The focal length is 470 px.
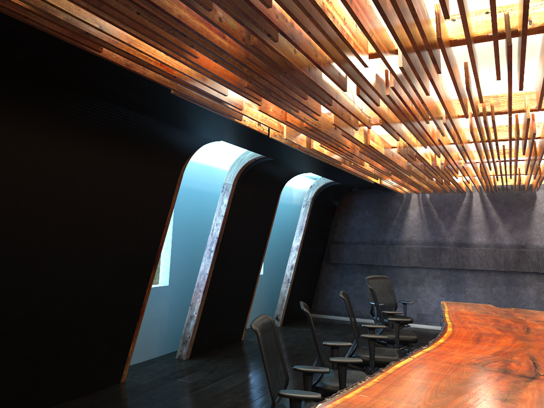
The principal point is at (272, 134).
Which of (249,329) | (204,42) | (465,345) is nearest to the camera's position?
(204,42)

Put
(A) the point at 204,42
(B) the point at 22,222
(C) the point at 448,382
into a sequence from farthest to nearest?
(B) the point at 22,222
(C) the point at 448,382
(A) the point at 204,42

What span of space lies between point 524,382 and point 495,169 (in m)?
3.93

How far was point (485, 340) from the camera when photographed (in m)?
5.02

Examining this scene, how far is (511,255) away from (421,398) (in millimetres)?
7770

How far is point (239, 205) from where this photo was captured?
759 cm

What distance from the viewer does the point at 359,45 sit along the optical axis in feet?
9.30

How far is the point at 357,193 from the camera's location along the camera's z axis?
11485 mm

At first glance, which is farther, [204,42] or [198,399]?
[198,399]

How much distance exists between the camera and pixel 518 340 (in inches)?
199

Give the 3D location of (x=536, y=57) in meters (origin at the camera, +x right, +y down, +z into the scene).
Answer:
(2.51, -0.72, 4.41)

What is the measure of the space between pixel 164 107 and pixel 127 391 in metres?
3.57

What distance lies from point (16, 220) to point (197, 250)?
440 centimetres

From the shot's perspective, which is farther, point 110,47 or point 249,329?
point 249,329

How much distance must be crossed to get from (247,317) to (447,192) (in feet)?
16.3

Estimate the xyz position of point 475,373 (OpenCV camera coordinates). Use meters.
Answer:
(1.62, 1.91, 3.71)

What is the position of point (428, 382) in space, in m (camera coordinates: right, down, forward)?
(1.16, 1.84, 3.45)

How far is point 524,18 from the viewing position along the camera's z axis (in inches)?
90.9

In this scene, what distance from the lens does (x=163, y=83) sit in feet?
11.2

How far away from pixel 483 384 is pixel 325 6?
3017 mm

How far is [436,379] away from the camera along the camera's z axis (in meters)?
3.53

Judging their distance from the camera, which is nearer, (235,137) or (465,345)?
(465,345)

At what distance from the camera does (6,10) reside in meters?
2.35
